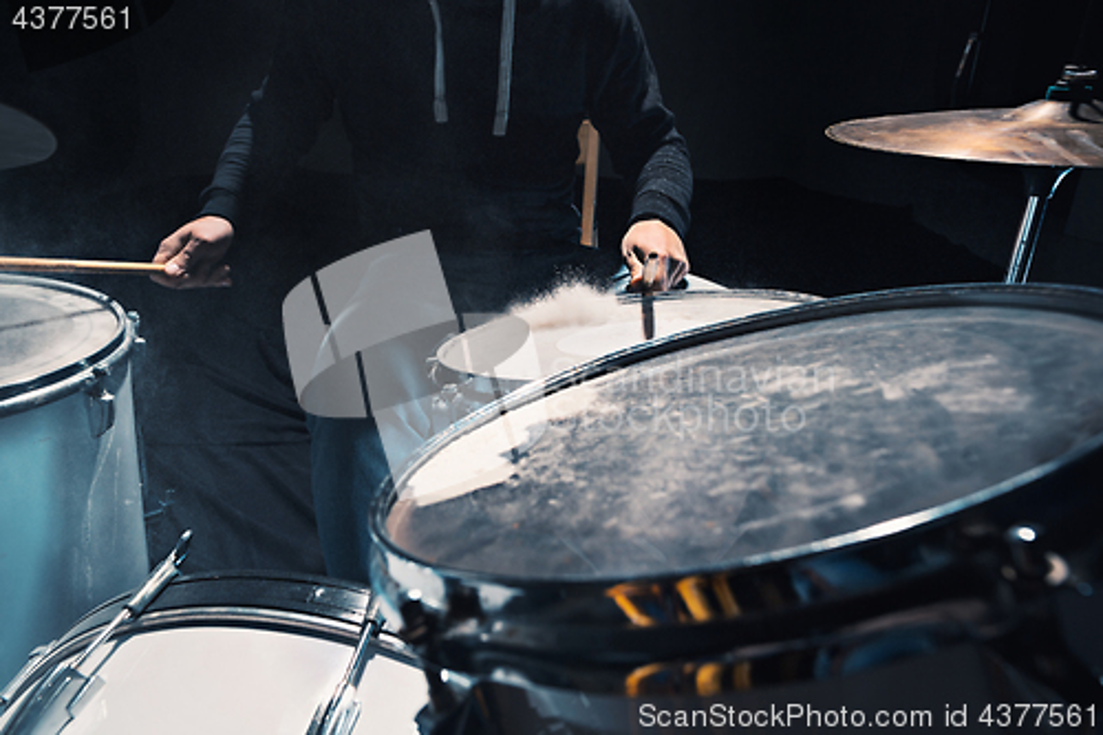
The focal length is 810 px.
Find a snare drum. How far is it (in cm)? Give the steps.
Location: (583, 332)
Edge pixels: (433, 363), (812, 296)
Span in the image = sqrt((812 - 433)^2 + (363 - 296)^2) = 385 px
Actual span: about 35.0 cm
Depth = focal length * actual span / span in the image = 810 * 35.0 / 385 = 73.6 cm
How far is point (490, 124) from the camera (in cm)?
108.0
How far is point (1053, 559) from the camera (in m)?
0.294
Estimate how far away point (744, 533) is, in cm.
33.4
